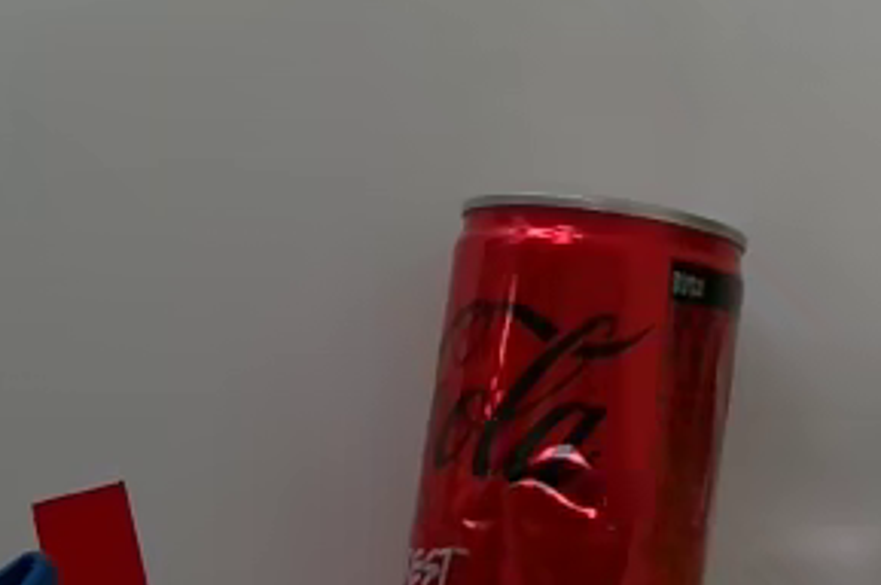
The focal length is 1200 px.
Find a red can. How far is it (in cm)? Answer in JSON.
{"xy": [562, 522], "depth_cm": 18.8}
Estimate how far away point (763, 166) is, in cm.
25.0
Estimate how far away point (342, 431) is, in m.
0.241
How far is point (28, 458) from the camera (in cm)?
23.9
